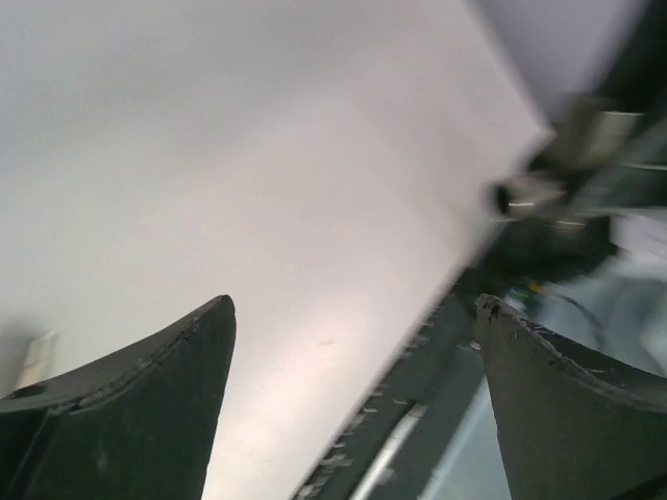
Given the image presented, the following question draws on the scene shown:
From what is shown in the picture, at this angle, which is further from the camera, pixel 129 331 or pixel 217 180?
pixel 217 180

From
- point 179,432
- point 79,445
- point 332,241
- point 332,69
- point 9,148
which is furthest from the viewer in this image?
point 332,69

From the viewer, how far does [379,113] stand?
52.1cm

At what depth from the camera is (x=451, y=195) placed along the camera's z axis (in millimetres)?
559

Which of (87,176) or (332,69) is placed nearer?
(87,176)

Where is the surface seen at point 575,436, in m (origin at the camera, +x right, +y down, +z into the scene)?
(0.044, 0.034, 0.078)

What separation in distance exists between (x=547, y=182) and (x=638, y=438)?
17.0cm

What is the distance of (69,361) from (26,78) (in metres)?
0.22

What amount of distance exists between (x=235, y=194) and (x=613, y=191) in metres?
0.31

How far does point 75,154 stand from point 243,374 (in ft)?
0.73

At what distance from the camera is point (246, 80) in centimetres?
44.3

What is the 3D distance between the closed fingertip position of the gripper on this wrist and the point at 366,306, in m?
0.32

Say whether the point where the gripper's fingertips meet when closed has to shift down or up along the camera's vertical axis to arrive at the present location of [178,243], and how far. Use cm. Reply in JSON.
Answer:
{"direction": "up", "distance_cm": 2.4}

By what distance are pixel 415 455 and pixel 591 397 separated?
438mm

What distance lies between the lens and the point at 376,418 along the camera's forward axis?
45.0 centimetres

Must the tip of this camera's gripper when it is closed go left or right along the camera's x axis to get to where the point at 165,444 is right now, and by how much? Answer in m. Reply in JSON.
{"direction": "left", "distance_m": 0.043}

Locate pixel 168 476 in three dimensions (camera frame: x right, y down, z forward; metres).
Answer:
(-0.036, 0.049, 0.098)

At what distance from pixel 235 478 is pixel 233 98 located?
34.0 centimetres

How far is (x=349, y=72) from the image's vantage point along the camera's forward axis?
0.51m

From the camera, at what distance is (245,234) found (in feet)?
1.36

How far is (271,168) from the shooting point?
0.44 m

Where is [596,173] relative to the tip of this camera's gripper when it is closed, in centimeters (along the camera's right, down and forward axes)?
(11.3, -5.3, 4.8)

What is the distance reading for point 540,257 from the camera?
1.655 feet

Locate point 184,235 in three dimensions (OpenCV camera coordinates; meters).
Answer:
(-0.126, -0.012, 0.389)

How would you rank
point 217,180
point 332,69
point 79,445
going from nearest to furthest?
point 79,445, point 217,180, point 332,69

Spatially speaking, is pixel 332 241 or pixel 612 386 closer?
pixel 612 386

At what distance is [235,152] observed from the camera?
0.42 metres
